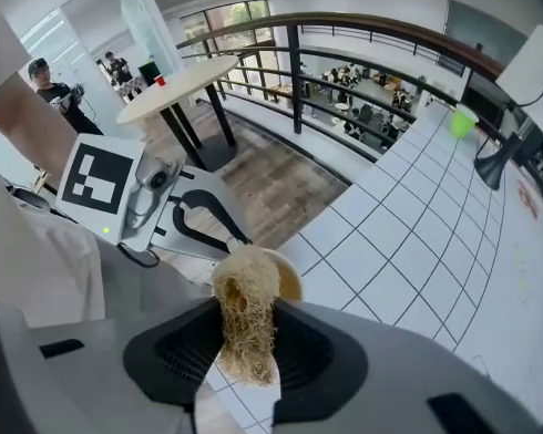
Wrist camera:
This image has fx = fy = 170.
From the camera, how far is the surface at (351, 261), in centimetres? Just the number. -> 22.0
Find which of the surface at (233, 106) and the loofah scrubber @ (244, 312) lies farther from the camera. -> surface at (233, 106)
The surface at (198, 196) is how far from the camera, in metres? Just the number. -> 0.174
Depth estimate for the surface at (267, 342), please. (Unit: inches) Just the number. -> 3.7
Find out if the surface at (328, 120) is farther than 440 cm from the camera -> Nope.
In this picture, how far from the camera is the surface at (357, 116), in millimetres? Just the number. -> 2419
